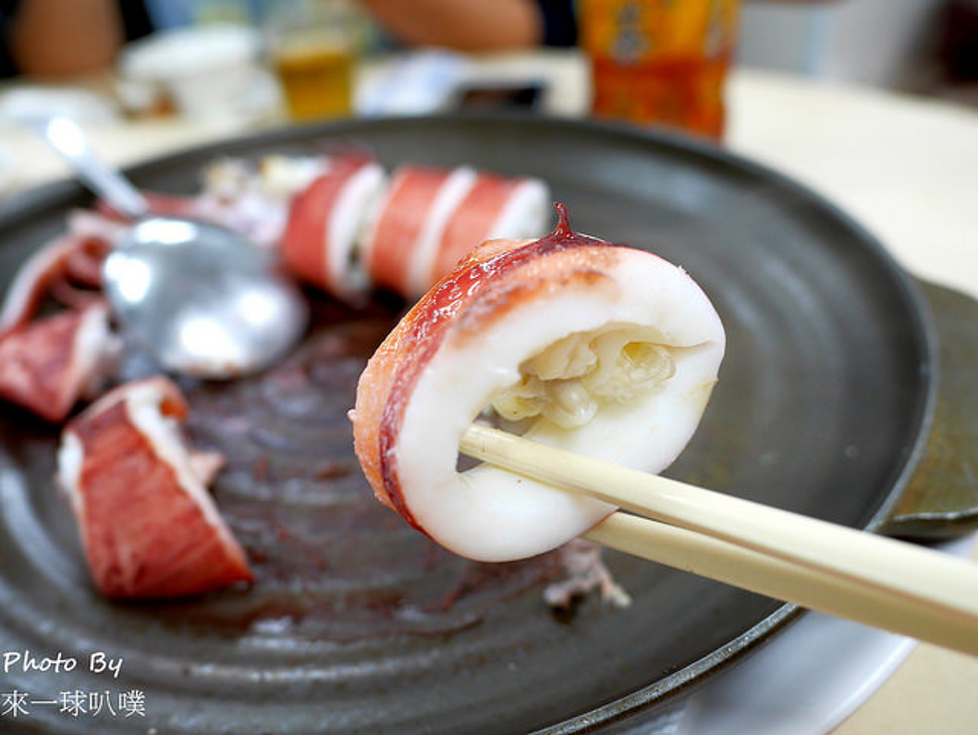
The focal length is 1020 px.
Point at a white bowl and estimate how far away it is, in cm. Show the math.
Location: (202, 69)
Opposite edges: (119, 58), (272, 83)
Apparent size = √((272 − 119)² + (83 − 58)²) = 155 px
True size ≈ 10.8 cm
Depth = focal length × true size / apparent size = 1020 × 10.8 / 155 = 71.1 cm
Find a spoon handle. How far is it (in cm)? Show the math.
Location: (92, 167)
Opposite edges: (43, 119), (142, 216)
Apparent size = √((142 − 43)² + (216 − 119)²) = 139 px
True size ≈ 7.1 cm
Depth = focal length × true size / apparent size = 1020 × 7.1 / 139 = 52.1 cm
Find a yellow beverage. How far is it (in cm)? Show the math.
Location: (315, 78)
Opposite edges: (283, 46), (349, 112)
Apparent size = √((349 − 283)² + (112 − 46)²) = 93 px
True size ≈ 5.9 cm
Depth = focal length × true size / apparent size = 1020 × 5.9 / 93 = 64.7 cm
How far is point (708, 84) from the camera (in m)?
0.545
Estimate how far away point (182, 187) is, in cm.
57.0
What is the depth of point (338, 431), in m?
0.410
